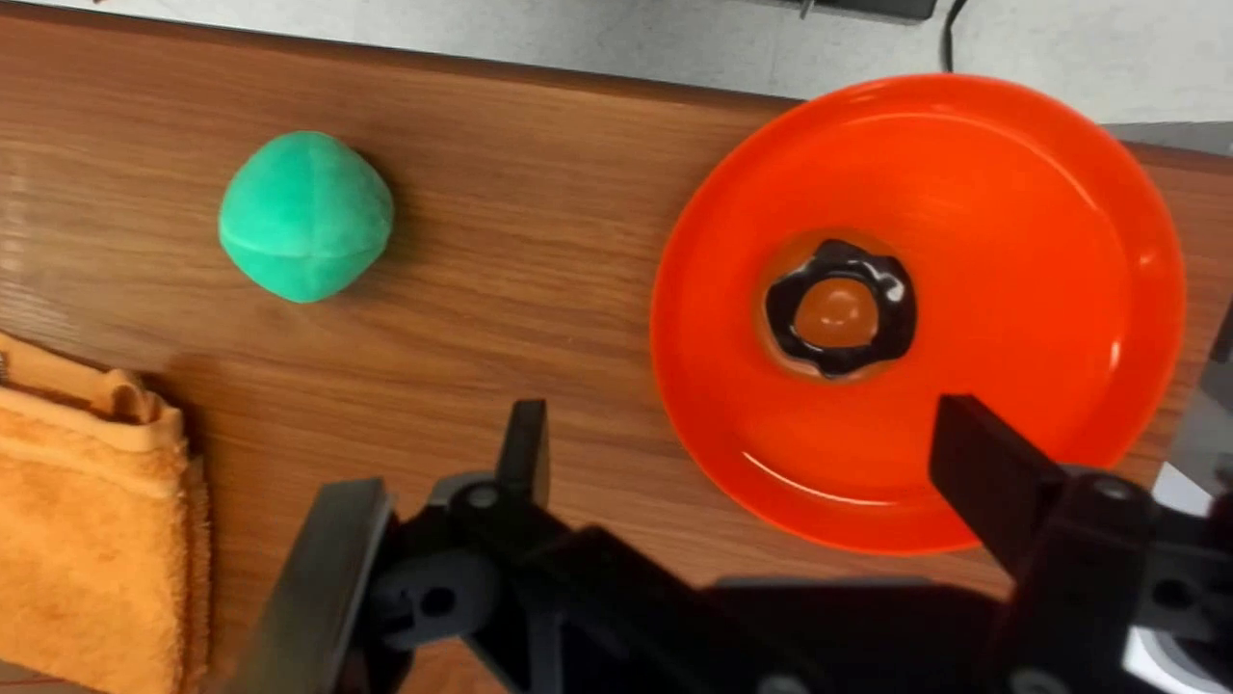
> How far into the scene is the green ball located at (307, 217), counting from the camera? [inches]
9.9
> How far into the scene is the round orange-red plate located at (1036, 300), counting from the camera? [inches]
10.4
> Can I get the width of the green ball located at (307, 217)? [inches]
2.4
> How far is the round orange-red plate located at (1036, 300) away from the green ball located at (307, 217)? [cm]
26.8
